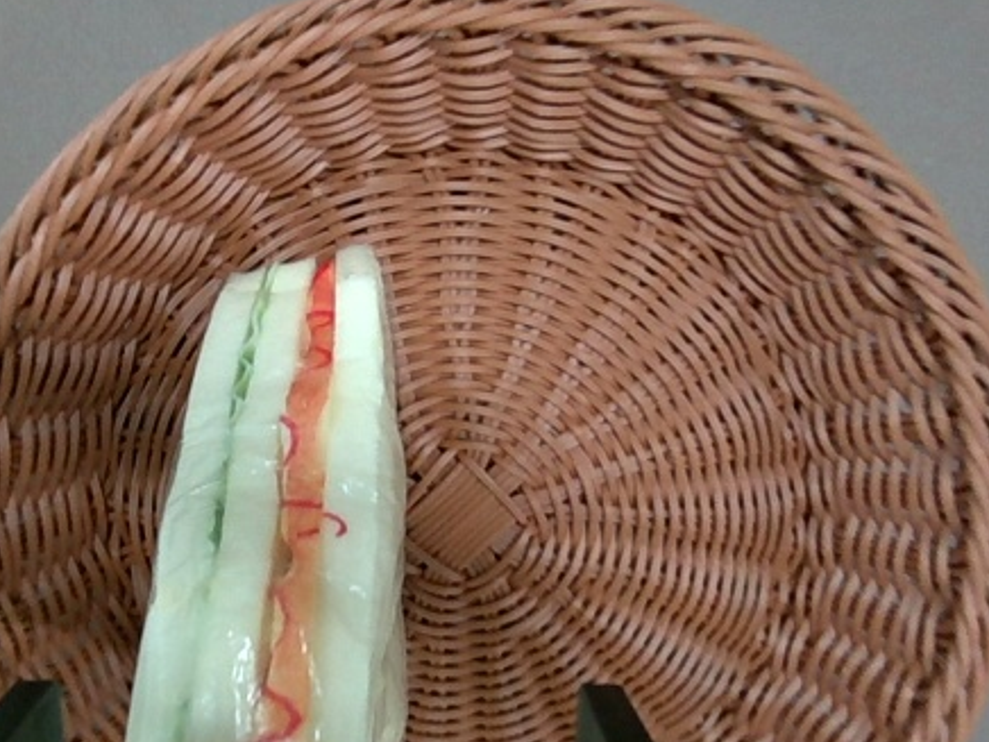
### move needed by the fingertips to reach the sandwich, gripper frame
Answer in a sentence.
Move 1.2cm left, 1.3cm up and 2.4cm forward.

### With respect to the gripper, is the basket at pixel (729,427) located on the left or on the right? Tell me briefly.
Easy: right.

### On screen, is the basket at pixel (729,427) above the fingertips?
Yes.

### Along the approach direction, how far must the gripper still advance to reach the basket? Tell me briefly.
Something like 10.8cm.

